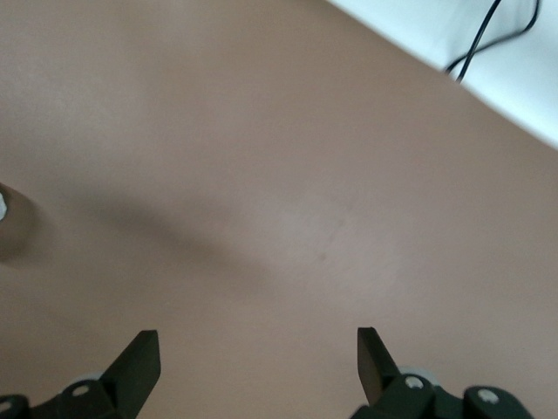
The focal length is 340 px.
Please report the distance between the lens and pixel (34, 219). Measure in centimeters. About 37.1 centimeters.
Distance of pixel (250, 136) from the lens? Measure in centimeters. About 40.4 centimeters.
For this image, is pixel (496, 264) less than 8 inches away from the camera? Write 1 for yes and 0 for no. 0
